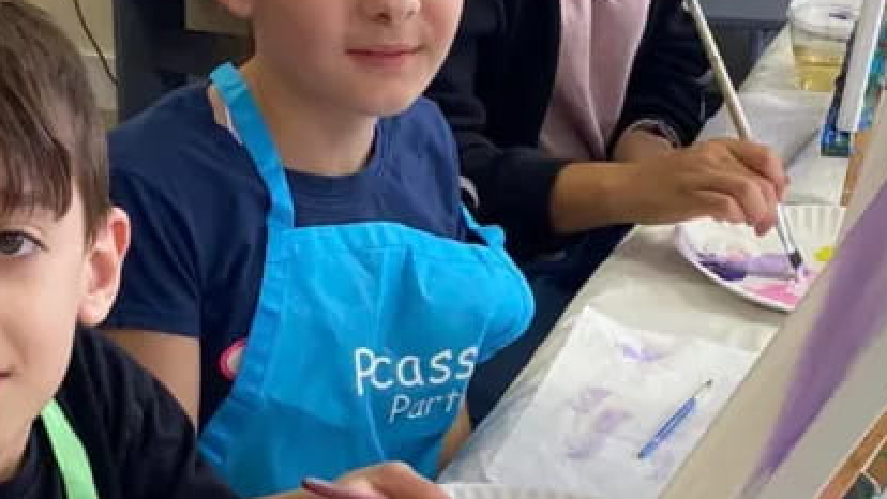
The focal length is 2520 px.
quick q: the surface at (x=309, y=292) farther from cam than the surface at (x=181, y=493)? Yep
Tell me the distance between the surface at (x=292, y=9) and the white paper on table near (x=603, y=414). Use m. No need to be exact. 0.3
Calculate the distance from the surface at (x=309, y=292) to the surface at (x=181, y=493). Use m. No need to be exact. 0.3
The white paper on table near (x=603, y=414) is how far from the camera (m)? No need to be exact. 1.7
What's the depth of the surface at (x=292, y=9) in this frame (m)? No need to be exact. 1.6
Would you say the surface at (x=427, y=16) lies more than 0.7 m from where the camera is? Yep
